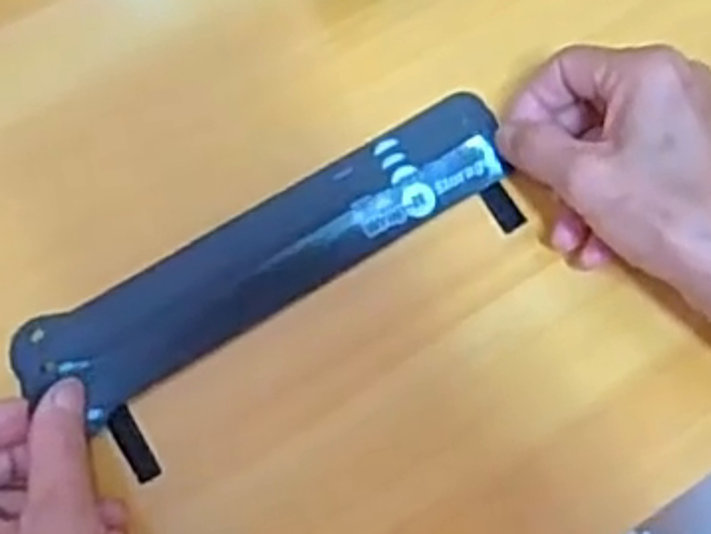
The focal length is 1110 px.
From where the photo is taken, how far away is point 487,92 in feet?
1.446

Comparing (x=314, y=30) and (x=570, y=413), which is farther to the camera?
(x=314, y=30)

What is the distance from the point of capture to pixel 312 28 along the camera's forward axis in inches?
17.87

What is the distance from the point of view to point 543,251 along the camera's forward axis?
42.3 cm

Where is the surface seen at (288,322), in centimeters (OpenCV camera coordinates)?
(-2.5, 2.1, 43.0)

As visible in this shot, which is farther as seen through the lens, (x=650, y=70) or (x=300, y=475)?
(x=300, y=475)

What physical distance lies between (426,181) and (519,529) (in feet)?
0.434

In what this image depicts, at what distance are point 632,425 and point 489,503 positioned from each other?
0.191 ft

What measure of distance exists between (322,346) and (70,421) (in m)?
0.093

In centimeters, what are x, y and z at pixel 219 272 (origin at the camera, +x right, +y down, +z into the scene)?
(-5.1, 0.2, 43.3)

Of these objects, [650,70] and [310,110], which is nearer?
[650,70]

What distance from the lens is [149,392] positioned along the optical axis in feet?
1.389

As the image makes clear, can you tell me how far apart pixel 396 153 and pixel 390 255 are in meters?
0.040

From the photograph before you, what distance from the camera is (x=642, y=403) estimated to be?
15.86 inches

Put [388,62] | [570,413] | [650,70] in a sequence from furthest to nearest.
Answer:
[388,62]
[570,413]
[650,70]

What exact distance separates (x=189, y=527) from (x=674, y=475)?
173 millimetres

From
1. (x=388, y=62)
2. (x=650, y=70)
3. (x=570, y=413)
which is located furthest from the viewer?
(x=388, y=62)

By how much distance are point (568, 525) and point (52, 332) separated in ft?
0.657

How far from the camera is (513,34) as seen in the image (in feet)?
1.483

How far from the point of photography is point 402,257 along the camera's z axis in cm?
42.9

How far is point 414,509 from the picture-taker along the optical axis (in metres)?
0.409

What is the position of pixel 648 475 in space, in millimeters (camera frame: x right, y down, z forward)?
(104, 74, 396)

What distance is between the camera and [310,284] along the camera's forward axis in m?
0.431
